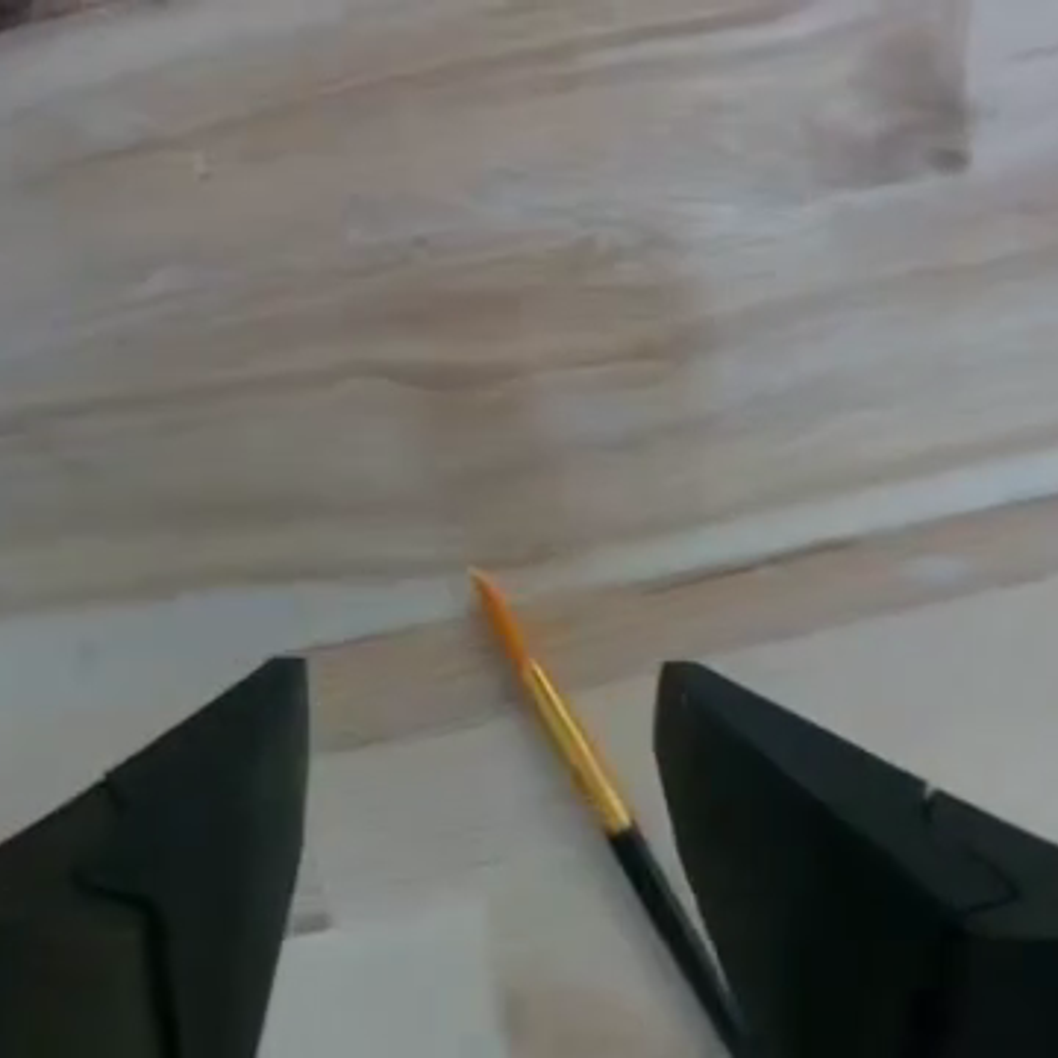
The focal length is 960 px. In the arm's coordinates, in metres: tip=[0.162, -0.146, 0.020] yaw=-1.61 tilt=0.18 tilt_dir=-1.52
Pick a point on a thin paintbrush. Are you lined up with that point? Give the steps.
Thin paintbrush: at (580, 771)
Spot straight below the gripper: (445, 634)
Offset right in the picture ≈ 0.019 m
Offset up in the picture ≈ -0.022 m
Picture right, in the arm's axes = (cos(yaw), sin(yaw)) = (cos(-1.61), sin(-1.61)) = (-0.039, -0.999)
Picture up, in the arm's axes = (-sin(yaw), cos(yaw)) = (0.999, -0.039)
Move = offset right · picture right + offset up · picture up = 0.019 · (-0.039, -0.999) + (-0.022) · (0.999, -0.039) = (-0.023, -0.018) m
New position = tip + move = (0.162, -0.146) + (-0.023, -0.018) = (0.139, -0.164) m
Distance to move = √((-0.023)² + (-0.018)²) = 0.029 m
Lined up (within 0.02 m)? 0.029 ≥ 0.02, so no
